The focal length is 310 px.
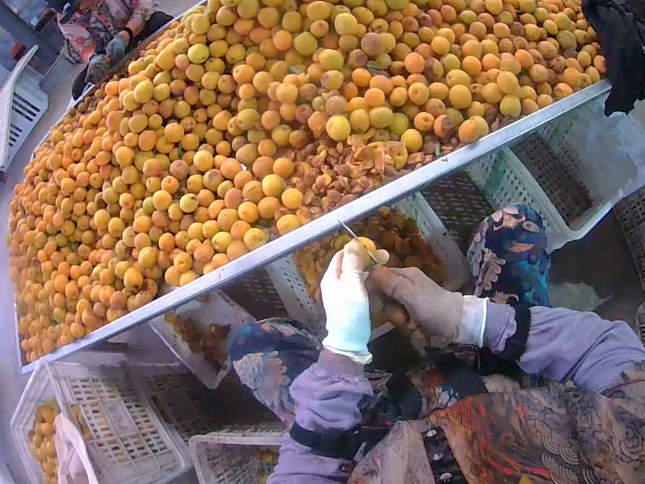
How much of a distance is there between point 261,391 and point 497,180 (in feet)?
2.485

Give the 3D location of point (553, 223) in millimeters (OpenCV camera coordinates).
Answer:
(533, -36, 575)

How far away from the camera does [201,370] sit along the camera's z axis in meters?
0.864

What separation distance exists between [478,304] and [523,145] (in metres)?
0.789

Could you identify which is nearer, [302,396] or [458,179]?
[302,396]

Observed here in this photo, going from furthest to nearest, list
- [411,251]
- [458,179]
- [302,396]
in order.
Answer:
[458,179] → [411,251] → [302,396]

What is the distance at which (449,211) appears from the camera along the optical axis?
2.901 feet

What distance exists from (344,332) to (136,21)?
4.332 ft

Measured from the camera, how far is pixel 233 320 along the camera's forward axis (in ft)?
2.993

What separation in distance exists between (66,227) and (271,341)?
0.655 m

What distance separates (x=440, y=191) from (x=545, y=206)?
36.4 cm

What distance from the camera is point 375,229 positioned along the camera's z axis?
0.805 meters

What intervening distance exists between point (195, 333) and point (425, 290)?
0.842 meters

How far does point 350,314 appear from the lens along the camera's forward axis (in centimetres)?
35.2

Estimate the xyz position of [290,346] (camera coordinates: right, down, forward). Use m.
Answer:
(-0.046, 0.157, 0.447)

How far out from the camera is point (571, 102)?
0.396 meters

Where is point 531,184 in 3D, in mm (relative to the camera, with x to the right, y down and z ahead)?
(477, -126, 586)

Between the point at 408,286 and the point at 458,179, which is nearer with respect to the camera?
the point at 408,286

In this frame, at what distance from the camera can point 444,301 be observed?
33.6 centimetres

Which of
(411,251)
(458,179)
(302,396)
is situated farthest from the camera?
(458,179)

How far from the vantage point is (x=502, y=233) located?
1.287ft

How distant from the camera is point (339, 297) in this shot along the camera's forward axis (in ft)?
1.190
